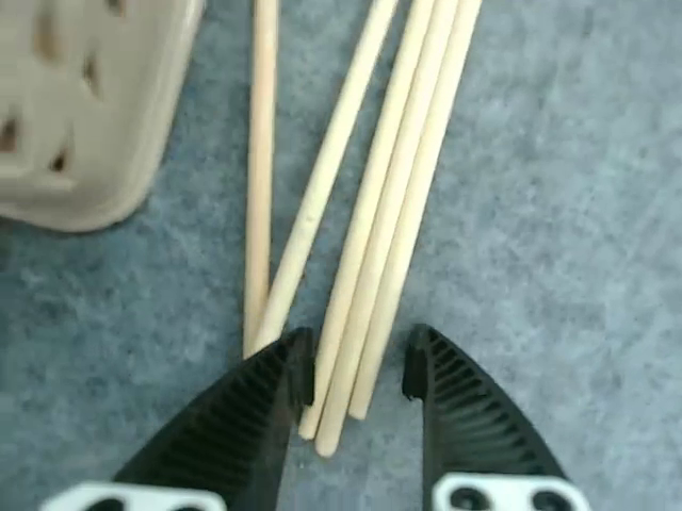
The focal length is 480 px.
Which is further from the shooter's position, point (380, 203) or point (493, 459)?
point (380, 203)

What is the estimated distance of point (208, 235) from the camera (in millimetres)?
117

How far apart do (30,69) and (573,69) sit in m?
0.123

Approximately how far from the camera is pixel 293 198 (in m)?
0.119

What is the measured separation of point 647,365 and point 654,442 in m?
0.020

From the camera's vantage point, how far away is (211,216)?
11.7cm

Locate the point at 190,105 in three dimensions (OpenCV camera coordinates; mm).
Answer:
(-40, -37, 118)

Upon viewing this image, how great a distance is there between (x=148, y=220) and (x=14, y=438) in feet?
0.194

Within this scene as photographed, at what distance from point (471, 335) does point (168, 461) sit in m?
0.075

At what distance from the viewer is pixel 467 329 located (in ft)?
0.400

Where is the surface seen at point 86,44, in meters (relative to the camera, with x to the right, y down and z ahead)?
(-0.045, -0.036, 0.081)

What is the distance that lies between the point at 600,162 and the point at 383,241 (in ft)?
0.204

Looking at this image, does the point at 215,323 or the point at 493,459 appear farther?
the point at 215,323

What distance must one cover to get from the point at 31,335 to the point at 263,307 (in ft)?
0.177

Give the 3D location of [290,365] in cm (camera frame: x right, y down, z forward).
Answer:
(-1.3, 2.3, 10.3)

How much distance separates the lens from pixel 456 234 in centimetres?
12.3

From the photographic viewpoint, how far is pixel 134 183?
0.363 feet

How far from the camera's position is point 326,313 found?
11.8 centimetres

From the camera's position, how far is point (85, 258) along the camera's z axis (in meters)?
0.114

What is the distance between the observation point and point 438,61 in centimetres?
12.3
